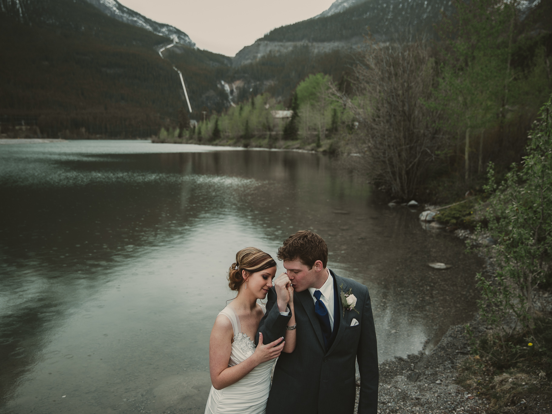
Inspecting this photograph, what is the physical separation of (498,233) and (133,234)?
1258 cm

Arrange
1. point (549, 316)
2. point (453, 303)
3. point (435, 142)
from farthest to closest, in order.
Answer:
1. point (435, 142)
2. point (453, 303)
3. point (549, 316)

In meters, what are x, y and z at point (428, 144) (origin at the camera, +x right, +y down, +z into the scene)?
(8.03, -3.30, 20.15)

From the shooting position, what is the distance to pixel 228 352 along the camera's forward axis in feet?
8.45

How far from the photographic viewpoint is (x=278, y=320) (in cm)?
234

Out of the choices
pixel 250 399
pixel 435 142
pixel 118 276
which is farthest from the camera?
pixel 435 142

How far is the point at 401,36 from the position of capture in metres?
19.9

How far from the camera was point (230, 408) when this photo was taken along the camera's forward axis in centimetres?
268

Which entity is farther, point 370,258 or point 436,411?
point 370,258

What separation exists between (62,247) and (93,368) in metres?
8.00

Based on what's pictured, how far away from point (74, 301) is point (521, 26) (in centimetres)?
2517

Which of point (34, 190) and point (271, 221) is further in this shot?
point (34, 190)

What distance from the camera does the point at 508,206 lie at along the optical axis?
5.88 meters

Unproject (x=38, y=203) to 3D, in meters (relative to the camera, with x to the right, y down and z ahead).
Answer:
(-13.08, -0.17, 20.40)

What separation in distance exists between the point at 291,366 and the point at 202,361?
450 cm

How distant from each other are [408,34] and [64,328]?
2167 cm

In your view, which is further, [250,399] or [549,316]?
[549,316]

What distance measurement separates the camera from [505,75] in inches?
765

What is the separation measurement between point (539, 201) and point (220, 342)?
5.31 meters

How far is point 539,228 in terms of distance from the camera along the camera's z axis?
21.0 feet

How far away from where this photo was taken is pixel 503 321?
7.49 meters

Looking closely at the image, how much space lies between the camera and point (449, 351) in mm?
6496

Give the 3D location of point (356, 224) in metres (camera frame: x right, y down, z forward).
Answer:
(3.58, 0.80, 16.99)
